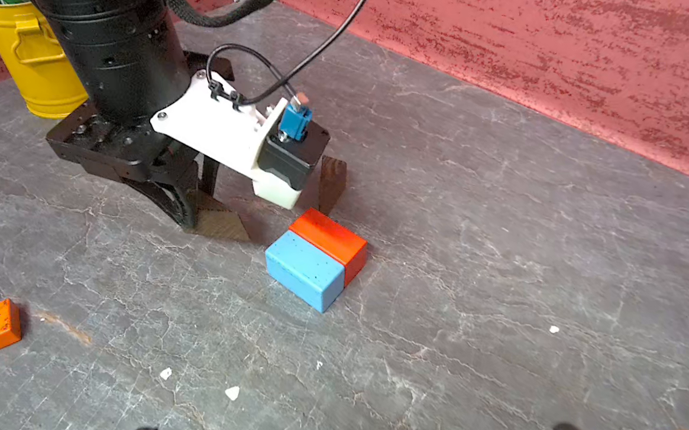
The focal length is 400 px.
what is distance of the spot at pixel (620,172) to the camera approx. 43.7 cm
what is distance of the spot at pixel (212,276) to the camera approx. 32.4 cm
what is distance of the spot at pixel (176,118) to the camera approx. 22.7 cm
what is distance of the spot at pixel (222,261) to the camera approx. 33.5 cm
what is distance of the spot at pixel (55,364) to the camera approx. 27.0 cm
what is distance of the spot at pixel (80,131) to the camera approx. 23.0 cm
